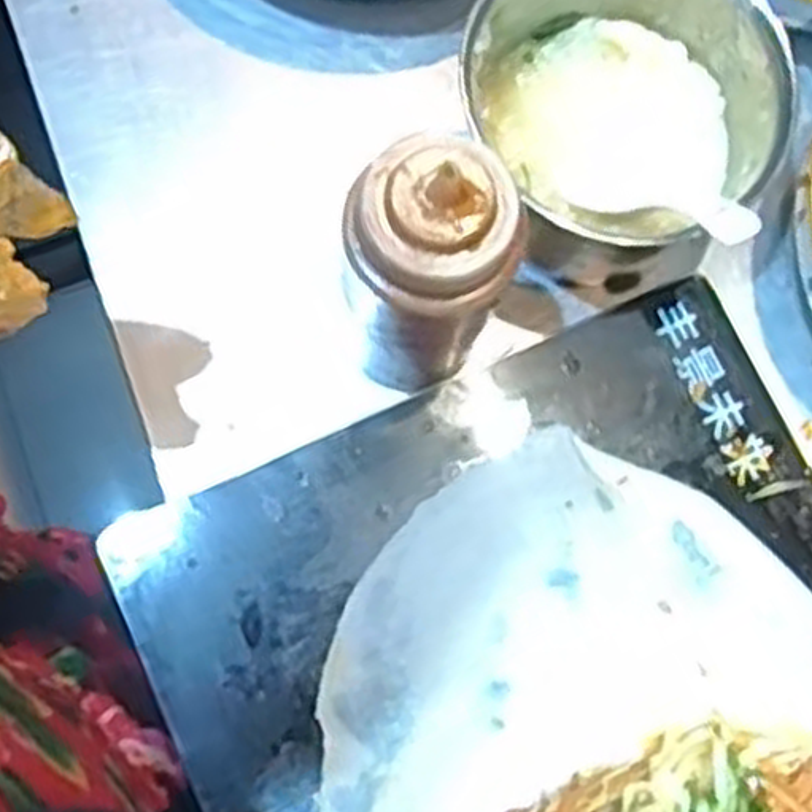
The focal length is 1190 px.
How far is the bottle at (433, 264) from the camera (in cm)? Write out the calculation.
Opposite edges: (421, 134), (421, 393)
Physical size ≈ 10.1 cm
Apparent size = 393 - 134 = 259 px
Depth = focal length * physical size / apparent size = 1190 * 10.1 / 259 = 46.4 cm
